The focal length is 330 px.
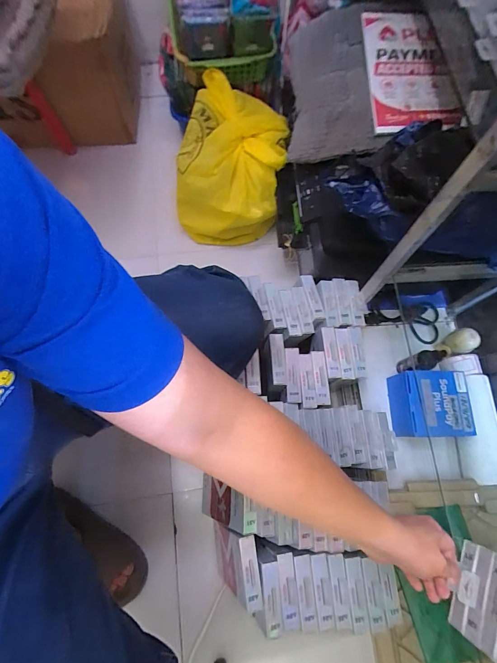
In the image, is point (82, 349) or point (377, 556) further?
point (377, 556)

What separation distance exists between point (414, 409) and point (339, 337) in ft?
0.682

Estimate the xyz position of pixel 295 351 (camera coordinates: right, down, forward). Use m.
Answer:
(0.091, 0.038, 0.636)

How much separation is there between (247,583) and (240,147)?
882 millimetres

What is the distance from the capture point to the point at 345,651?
63.8 cm

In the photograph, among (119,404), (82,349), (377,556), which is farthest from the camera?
(377,556)

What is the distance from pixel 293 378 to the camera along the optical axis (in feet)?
2.035

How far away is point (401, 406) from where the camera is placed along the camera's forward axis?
26.66 inches

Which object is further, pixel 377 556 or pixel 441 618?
pixel 441 618

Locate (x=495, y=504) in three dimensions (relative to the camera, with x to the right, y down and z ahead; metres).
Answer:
(0.450, 0.315, 0.603)

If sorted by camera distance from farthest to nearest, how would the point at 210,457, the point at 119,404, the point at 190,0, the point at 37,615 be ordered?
the point at 190,0 → the point at 37,615 → the point at 210,457 → the point at 119,404

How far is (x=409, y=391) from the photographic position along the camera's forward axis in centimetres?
66.6

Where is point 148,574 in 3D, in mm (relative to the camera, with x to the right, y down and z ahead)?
(-207, 505, 690)

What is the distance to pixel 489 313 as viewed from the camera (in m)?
0.744

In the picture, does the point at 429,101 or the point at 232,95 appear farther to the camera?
the point at 232,95

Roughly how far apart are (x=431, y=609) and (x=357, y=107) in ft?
3.081

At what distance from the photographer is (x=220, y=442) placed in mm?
292

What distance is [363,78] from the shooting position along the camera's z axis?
68.6cm

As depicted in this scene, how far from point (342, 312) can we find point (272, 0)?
2.457 feet

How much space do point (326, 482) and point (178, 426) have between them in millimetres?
169

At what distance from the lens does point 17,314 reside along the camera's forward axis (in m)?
0.172

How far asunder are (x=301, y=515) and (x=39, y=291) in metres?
0.325

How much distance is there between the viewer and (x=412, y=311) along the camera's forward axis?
806 mm
